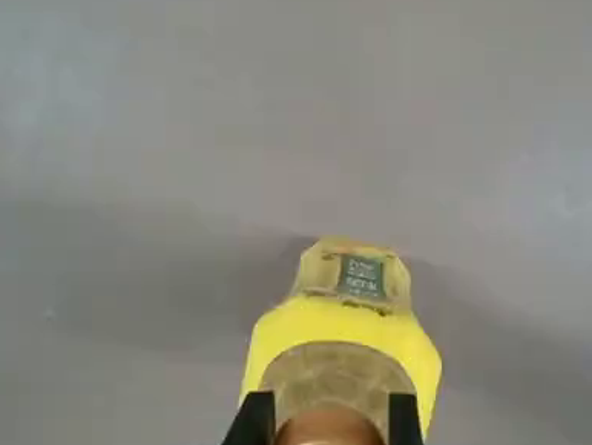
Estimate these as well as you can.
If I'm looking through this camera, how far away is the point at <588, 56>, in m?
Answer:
0.367 metres
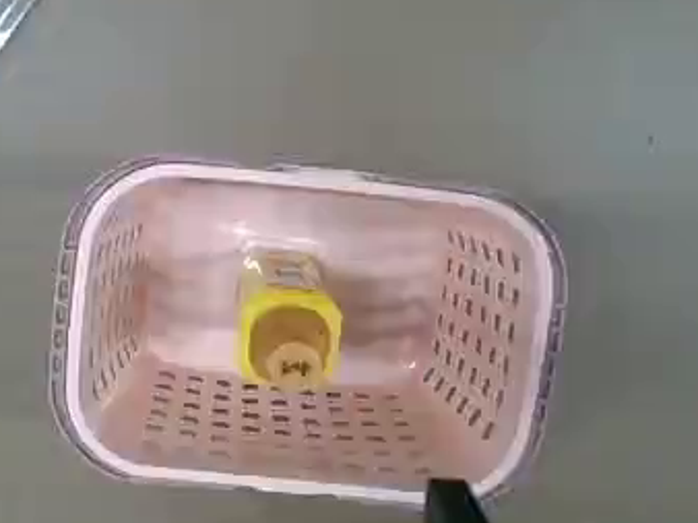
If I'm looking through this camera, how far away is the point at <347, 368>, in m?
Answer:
0.659 metres
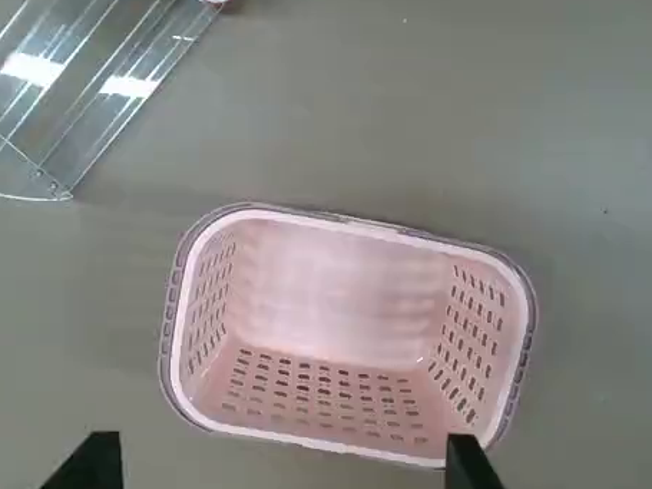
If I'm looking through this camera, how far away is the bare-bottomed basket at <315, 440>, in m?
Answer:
0.473 metres
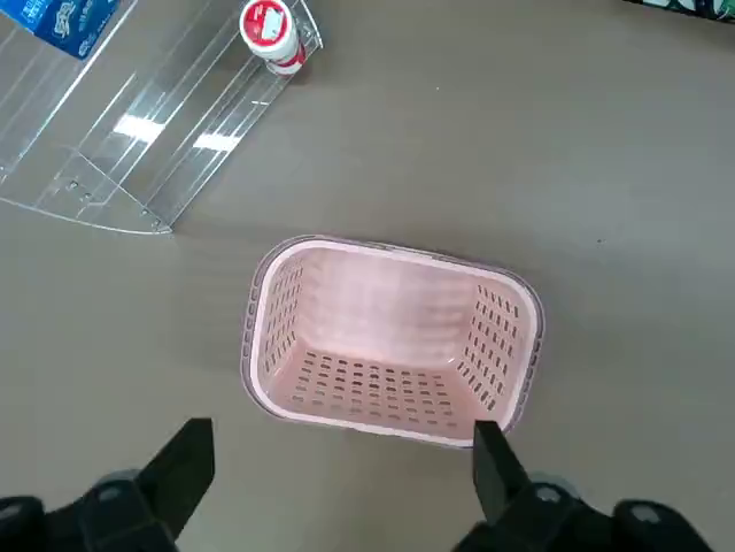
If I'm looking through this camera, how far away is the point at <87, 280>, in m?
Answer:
0.609 metres
